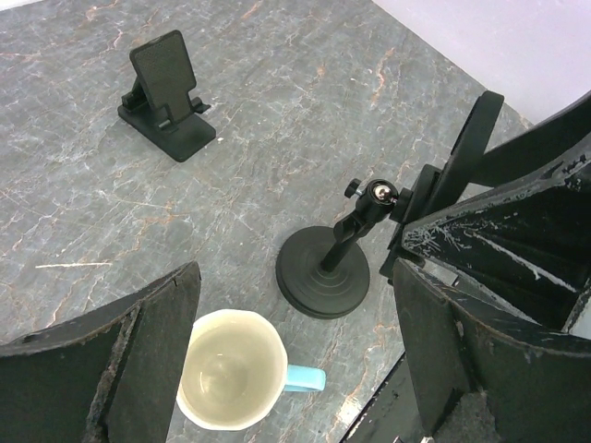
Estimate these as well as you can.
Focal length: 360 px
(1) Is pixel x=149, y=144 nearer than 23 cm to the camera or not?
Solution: No
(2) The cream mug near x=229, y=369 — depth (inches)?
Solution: It's 12.5 in away.
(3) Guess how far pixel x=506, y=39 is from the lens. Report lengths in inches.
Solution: Its depth is about 26.2 in.
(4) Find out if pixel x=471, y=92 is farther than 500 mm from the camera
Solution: Yes
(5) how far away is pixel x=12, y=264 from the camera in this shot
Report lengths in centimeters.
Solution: Roughly 35.5 cm from the viewpoint.
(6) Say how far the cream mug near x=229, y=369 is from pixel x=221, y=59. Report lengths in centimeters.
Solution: I'd say 45.8 cm.
